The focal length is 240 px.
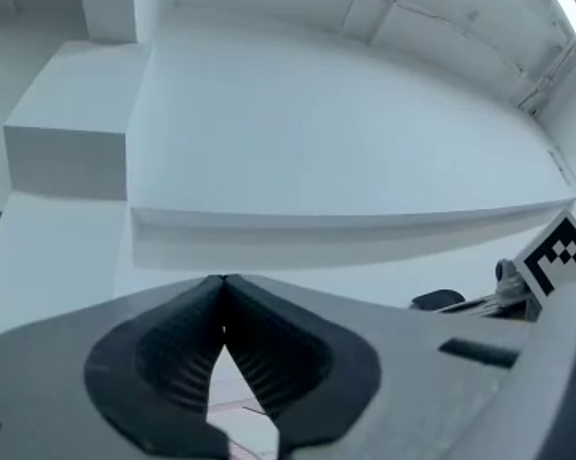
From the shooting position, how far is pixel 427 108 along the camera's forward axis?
1543 millimetres

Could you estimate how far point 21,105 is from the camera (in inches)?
14.99

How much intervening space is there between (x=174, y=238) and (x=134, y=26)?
2.785 ft

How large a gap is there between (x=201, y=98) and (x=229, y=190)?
45.3 centimetres

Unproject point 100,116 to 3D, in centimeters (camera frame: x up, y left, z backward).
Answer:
(29.3, 51.3, -48.6)

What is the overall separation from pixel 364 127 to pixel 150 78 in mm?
1020

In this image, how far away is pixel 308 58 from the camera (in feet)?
4.199

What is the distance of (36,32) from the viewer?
642 millimetres

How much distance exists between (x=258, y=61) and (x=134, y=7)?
720 mm

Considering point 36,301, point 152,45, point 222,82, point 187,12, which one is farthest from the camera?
point 187,12

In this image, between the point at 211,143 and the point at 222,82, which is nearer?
the point at 211,143

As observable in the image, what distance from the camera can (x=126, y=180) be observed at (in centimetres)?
56.7

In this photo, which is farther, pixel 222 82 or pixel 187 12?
pixel 187 12

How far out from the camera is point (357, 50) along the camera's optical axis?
1.596m

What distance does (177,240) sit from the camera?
798 millimetres

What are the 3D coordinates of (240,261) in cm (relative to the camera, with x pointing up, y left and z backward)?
(-11.3, 16.1, -86.3)

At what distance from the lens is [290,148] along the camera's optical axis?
92.7 cm

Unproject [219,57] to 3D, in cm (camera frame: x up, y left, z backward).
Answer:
(88.9, 31.9, -100.8)

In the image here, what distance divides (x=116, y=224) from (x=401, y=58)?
2507 mm

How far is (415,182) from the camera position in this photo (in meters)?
1.137

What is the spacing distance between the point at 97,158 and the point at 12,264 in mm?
399

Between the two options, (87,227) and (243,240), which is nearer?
(87,227)

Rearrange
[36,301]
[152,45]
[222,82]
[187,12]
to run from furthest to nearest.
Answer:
[187,12]
[222,82]
[152,45]
[36,301]
